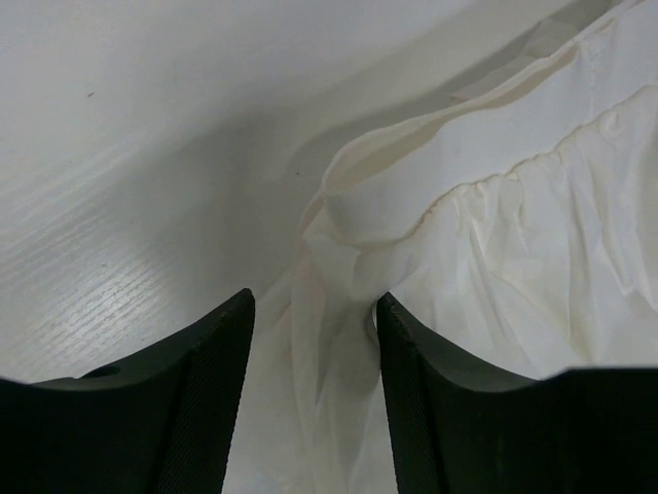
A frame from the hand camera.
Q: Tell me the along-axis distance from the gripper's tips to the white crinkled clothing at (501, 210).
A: 5 centimeters
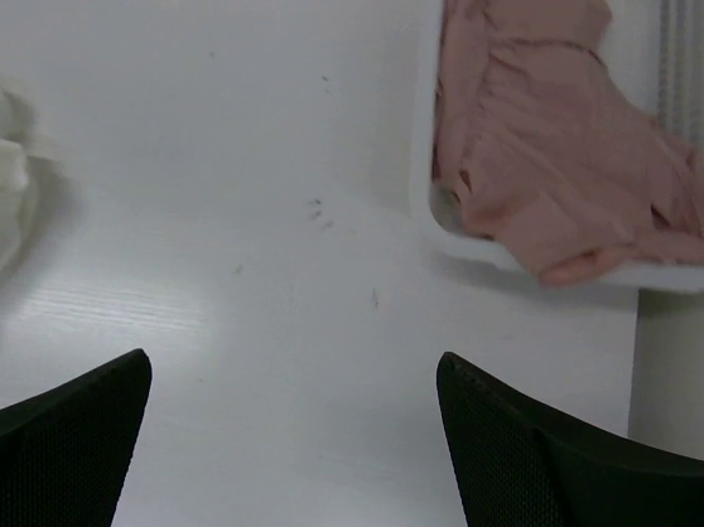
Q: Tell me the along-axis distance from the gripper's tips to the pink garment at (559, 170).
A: 23 centimeters
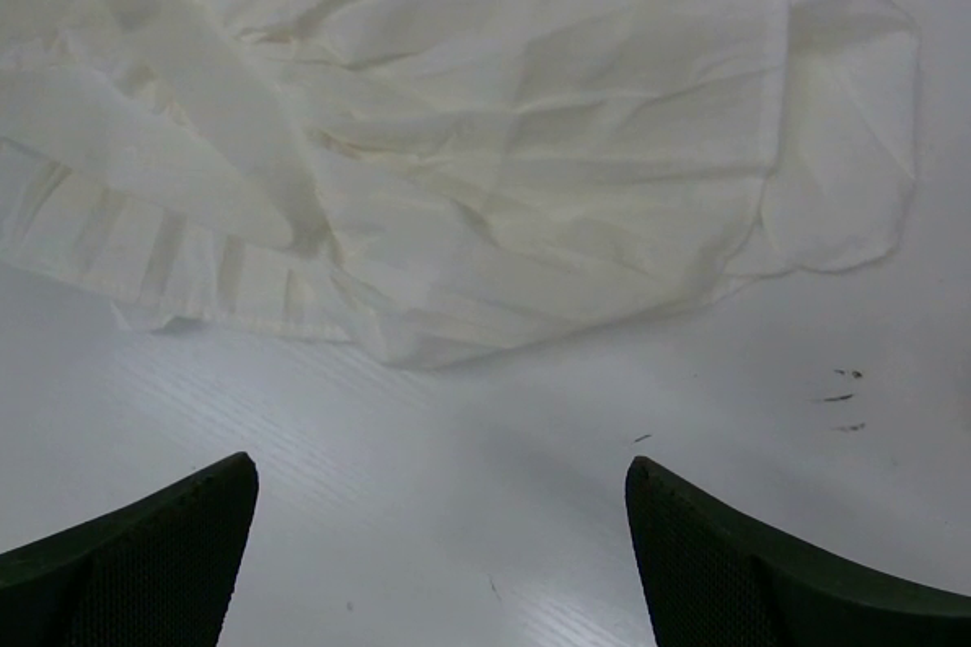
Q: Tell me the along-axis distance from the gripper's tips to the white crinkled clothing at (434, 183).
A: 14 centimeters
